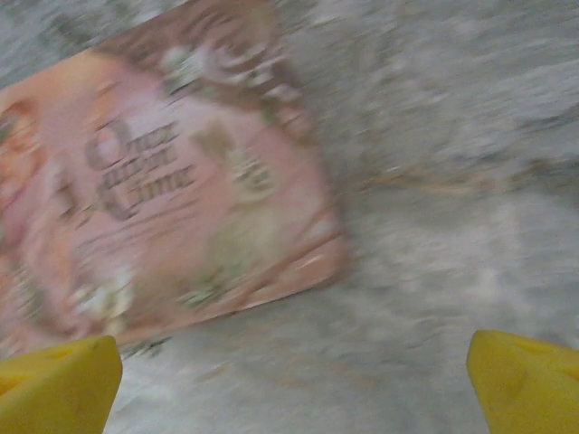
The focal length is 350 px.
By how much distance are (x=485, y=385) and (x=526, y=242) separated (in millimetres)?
159

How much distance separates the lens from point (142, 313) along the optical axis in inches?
6.87

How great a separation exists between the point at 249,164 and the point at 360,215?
0.10 m

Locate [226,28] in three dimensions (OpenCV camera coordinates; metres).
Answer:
(-0.035, -0.101, 0.189)

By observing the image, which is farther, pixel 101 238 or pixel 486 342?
pixel 101 238

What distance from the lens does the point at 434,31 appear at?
0.26 metres

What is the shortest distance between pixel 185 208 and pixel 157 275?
0.04 metres

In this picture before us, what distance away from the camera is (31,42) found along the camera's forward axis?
35.3cm

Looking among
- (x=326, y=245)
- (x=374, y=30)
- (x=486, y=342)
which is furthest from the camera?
(x=374, y=30)

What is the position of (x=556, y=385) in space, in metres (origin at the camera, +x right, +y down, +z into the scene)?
(0.049, 0.031, 0.065)

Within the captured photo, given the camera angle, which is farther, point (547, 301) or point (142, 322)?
point (547, 301)

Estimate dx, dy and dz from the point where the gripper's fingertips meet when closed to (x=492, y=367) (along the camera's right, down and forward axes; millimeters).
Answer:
(48, 1, -9)

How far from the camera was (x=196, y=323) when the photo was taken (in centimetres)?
16.7

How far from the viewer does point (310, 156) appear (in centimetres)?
16.8

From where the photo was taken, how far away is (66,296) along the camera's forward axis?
0.614ft

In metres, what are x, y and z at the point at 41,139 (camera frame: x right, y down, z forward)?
(-0.148, -0.046, 0.207)

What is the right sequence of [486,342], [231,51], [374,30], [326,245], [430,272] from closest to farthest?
[486,342] → [326,245] → [231,51] → [430,272] → [374,30]

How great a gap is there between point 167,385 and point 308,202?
18.3 cm

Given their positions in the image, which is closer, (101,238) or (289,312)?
(101,238)

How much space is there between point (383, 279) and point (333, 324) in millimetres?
44

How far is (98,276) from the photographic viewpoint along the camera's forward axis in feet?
0.60

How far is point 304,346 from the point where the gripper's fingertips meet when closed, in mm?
149

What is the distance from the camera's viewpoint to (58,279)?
19.0cm

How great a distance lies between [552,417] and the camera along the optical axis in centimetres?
6.6

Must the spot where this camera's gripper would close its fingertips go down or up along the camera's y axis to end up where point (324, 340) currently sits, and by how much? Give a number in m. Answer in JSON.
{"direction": "down", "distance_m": 0.046}

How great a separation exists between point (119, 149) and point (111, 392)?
0.14m

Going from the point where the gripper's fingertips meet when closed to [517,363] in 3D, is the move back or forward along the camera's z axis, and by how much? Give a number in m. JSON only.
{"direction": "back", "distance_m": 0.019}
